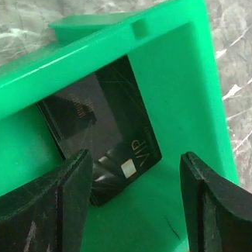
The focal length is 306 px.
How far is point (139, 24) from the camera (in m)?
0.108
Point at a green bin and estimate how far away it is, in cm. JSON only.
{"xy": [180, 51], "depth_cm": 13.5}
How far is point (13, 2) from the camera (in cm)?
15.4
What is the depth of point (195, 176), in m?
0.106
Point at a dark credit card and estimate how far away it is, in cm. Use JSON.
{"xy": [99, 121], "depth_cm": 17.6}
